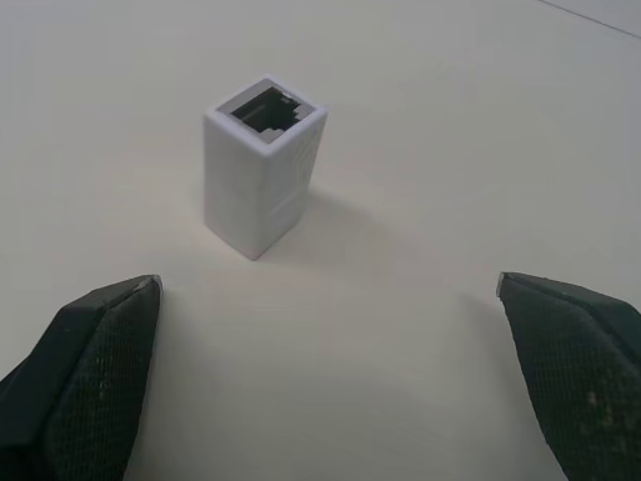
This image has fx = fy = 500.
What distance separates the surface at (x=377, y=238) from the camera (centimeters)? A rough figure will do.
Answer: I'd say 12 cm.
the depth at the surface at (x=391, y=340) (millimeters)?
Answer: Approximately 106 mm.
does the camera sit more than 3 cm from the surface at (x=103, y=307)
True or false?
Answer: true
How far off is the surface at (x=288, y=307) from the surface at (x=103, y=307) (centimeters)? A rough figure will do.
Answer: roughly 4 cm
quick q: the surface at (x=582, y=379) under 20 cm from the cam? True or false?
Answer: true
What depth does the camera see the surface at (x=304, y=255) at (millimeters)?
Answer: Approximately 116 mm.
